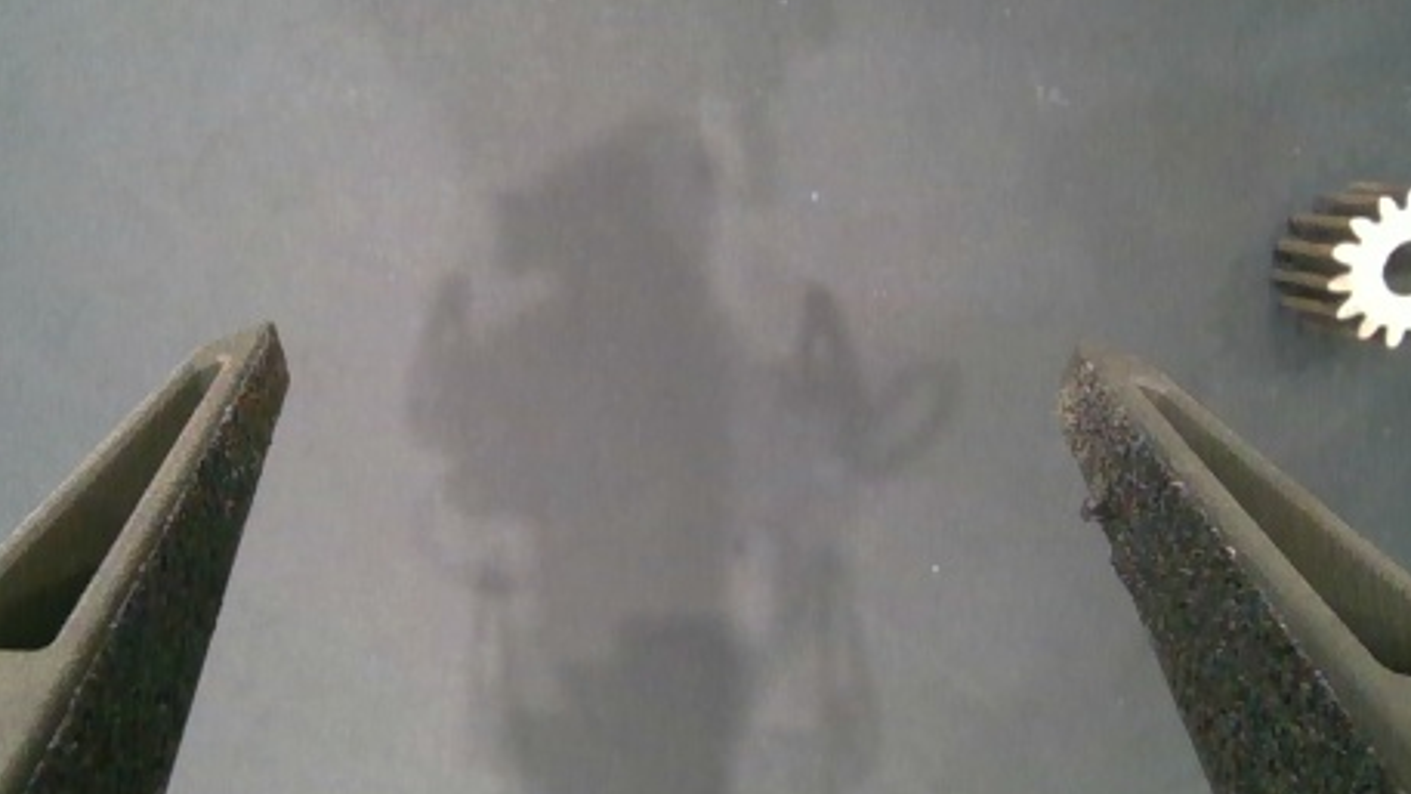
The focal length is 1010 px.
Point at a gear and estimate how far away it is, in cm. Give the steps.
Pixel: (1353, 257)
Opposite edges: (1377, 327), (1391, 189)
Apparent size = sqrt((1391 - 1377)^2 + (327 - 189)^2) = 139 px
True size ≈ 3.6 cm
Depth = focal length * true size / apparent size = 1010 * 3.6 / 139 = 26.2 cm
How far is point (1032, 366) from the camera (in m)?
0.297
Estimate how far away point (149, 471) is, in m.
0.098
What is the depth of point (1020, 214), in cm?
28.7
